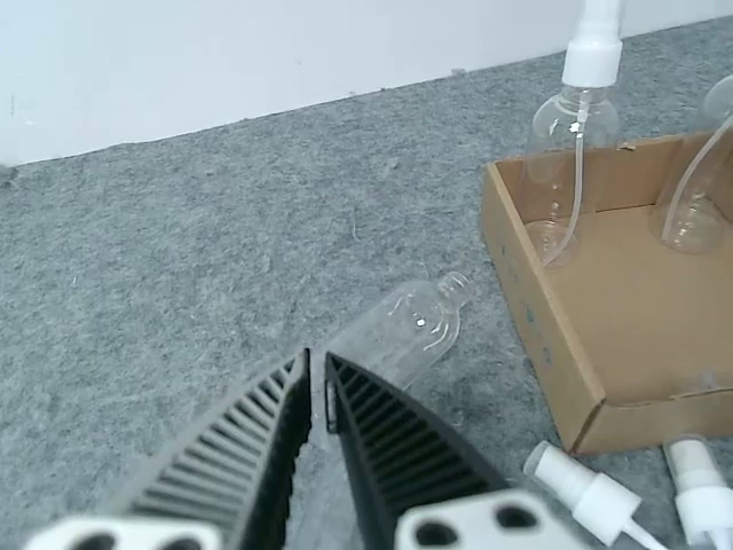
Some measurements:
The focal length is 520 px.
**I'd like the distance from the camera to the spot at pixel (186, 343).
[1] 145 mm [2] 285 mm**
2

**What distance is the spot at pixel (125, 269) from the camera at?
[1] 156 mm [2] 331 mm**
2

**What is the distance between the camera and the spot at pixel (293, 159)?
[1] 403 mm [2] 570 mm [3] 285 mm**
1

**Check whether the spot at pixel (181, 457) lies at a greater depth than the spot at pixel (157, 400).
[1] Yes [2] No**
2

**Compute the depth of the spot at pixel (633, 155) in camera coordinates.
[1] 316 mm [2] 483 mm [3] 739 mm [4] 1129 mm**
1

**Estimate the camera's range to the spot at pixel (231, 281).
[1] 316 mm [2] 191 mm**
1

